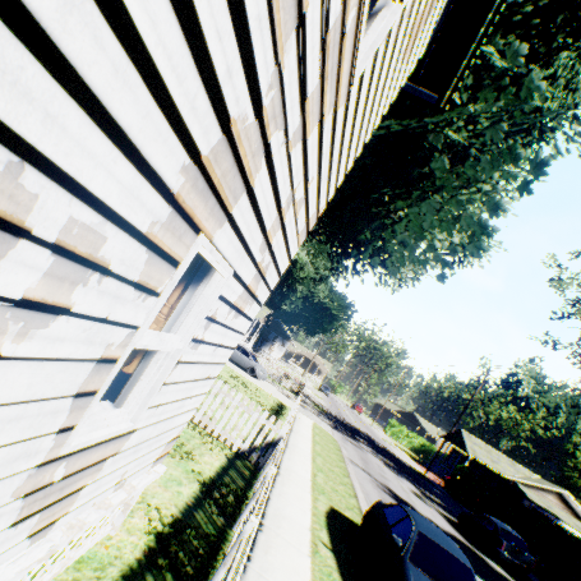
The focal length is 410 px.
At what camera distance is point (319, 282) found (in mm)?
58269

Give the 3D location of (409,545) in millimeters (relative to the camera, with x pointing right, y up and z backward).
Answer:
(2288, -4992, -7849)

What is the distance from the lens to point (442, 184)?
12.5 metres

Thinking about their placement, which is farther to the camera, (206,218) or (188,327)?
(188,327)

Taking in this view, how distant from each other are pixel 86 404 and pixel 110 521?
3524 mm

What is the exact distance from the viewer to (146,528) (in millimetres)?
5480

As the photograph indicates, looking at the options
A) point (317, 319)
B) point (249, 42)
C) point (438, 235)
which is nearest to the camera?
point (249, 42)

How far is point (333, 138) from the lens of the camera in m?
4.17

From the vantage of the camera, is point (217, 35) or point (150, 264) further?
point (150, 264)

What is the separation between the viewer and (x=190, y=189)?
210 centimetres

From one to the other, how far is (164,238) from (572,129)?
25.5 m

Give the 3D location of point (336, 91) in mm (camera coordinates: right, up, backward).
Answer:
(348, 1578, -3439)

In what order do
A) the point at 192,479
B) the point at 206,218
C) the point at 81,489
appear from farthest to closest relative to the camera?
the point at 192,479 → the point at 81,489 → the point at 206,218

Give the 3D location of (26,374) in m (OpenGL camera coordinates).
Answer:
(-1.13, -0.36, -1.62)

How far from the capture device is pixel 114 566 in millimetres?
4430

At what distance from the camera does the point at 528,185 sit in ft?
36.0

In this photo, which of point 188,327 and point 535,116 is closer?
point 188,327

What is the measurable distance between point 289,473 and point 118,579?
8.45m

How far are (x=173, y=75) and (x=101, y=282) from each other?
2.95ft

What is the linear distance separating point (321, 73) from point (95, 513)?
3994 millimetres

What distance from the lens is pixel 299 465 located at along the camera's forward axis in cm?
1384

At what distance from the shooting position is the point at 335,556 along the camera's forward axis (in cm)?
840

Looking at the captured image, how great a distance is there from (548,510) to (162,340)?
54.0 meters
